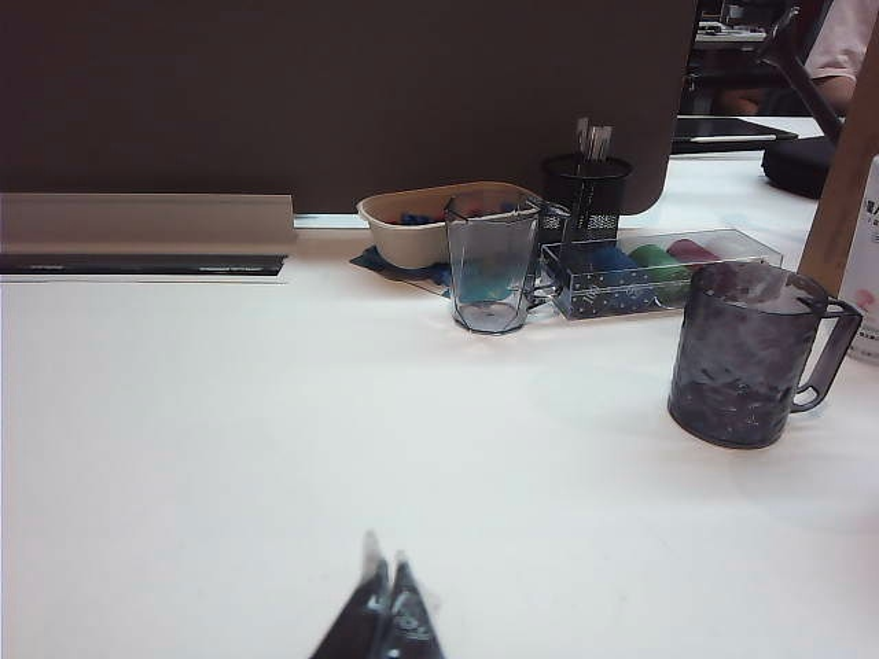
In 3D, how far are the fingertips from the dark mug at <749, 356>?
About 13.0 in
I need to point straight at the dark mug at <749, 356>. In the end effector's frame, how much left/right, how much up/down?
Right by 7.1 in and down by 4.9 in
